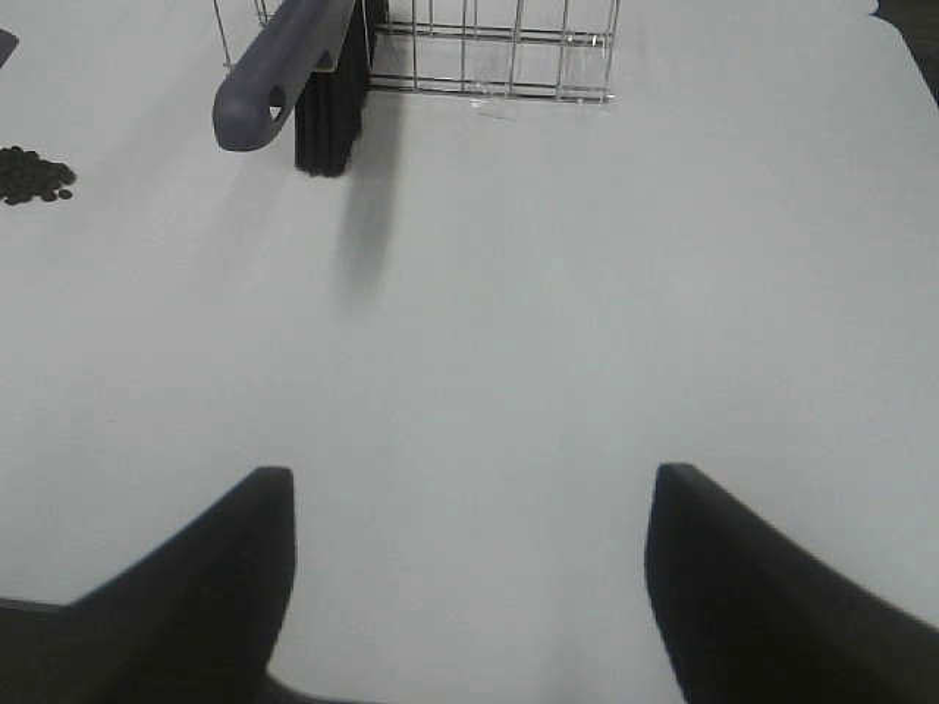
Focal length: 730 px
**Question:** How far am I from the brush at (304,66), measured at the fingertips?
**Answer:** 12.7 in.

